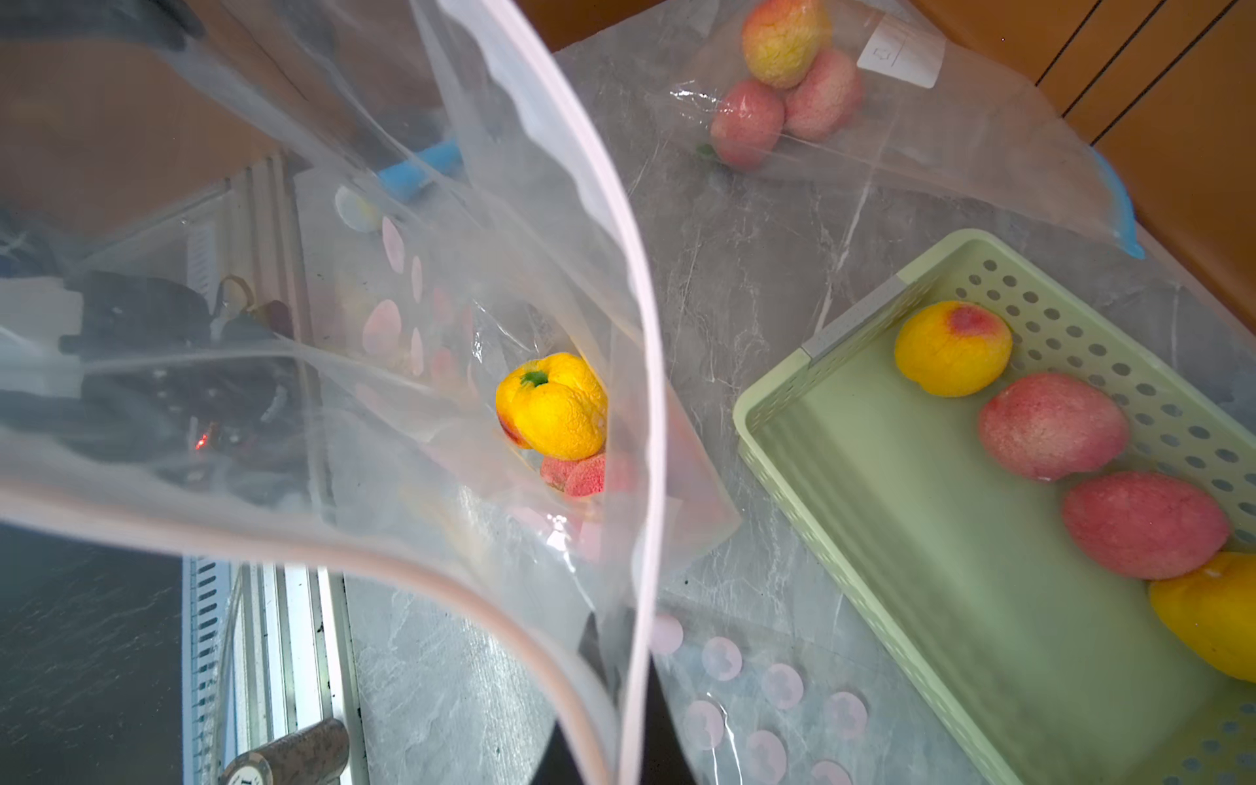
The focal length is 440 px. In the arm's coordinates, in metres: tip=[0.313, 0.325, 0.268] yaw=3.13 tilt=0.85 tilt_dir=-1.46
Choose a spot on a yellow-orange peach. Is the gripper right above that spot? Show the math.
Yellow-orange peach: at (550, 404)
Going straight down, the gripper lands at: (662, 590)
Gap right in the image ~ -0.063 m
Gap up in the image ~ 0.102 m
Image right, in the arm's axes = (cos(yaw), sin(yaw)) = (cos(3.13), sin(3.13)) = (-1.000, 0.012)
Image up, in the arm's axes = (-sin(yaw), cos(yaw)) = (-0.012, -1.000)
Move = gap right * image right + gap up * image up = -0.063 * (-1.000, 0.012) + 0.102 * (-0.012, -1.000) = (0.062, -0.103) m
New position = tip + move = (0.313, 0.325) + (0.062, -0.103) = (0.375, 0.222) m
Distance to move = sqrt(0.062**2 + (-0.103)**2) = 0.120 m
Lined up (within 0.02 m)? 0.120 >= 0.02, so no
